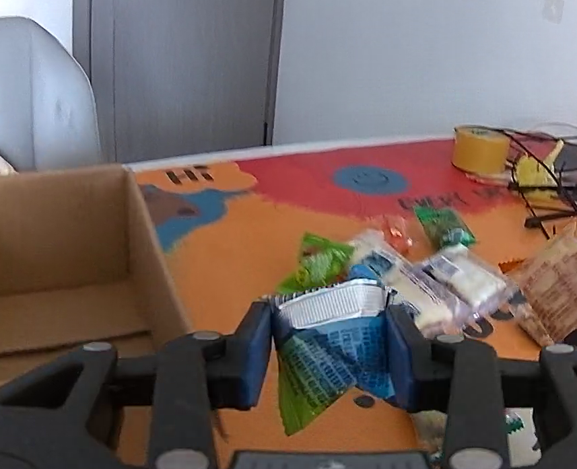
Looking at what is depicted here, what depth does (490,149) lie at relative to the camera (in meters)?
0.643

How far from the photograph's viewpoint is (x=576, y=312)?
0.680ft

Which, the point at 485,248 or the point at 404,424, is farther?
the point at 485,248

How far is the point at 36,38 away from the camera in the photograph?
86.2 centimetres

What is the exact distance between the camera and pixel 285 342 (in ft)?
0.460

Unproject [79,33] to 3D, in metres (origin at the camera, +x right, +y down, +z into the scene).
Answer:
(-0.815, -0.750, 1.692)

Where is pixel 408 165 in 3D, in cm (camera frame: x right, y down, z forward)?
(16.5, -9.4, 67.4)

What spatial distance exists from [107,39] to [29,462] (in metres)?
1.990

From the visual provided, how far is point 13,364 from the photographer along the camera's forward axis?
0.950 ft

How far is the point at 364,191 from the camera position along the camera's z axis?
1.913 ft

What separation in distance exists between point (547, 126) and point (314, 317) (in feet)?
3.287

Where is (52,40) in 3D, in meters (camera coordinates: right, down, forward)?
(-0.485, -0.381, 0.880)

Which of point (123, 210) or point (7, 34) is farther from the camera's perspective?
point (7, 34)

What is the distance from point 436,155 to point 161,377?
0.686m

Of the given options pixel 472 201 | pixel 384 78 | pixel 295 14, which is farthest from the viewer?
pixel 295 14

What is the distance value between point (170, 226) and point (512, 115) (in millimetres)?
889

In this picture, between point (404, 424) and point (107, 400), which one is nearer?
point (107, 400)

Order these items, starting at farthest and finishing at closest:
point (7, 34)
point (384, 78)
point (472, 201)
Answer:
1. point (384, 78)
2. point (7, 34)
3. point (472, 201)

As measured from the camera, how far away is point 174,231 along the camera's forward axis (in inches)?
18.63

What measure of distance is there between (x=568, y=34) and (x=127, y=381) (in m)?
1.073

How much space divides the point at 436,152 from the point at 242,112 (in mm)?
1570

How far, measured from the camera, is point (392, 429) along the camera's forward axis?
28.4 centimetres

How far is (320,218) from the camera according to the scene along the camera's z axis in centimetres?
52.0
